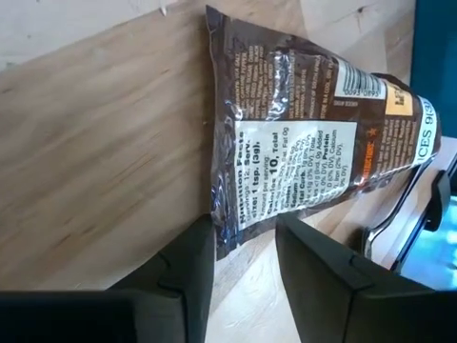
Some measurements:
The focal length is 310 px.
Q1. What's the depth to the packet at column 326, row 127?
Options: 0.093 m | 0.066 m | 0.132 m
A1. 0.132 m

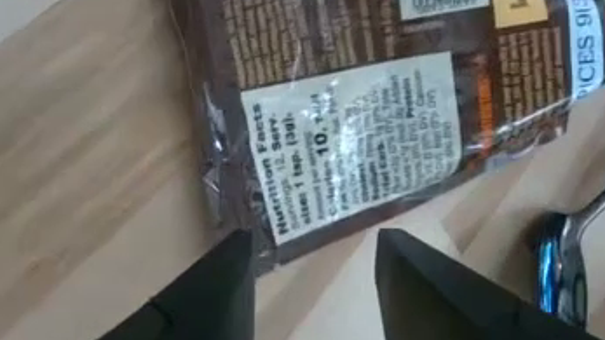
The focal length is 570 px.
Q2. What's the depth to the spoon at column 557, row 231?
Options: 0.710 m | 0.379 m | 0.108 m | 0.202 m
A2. 0.202 m

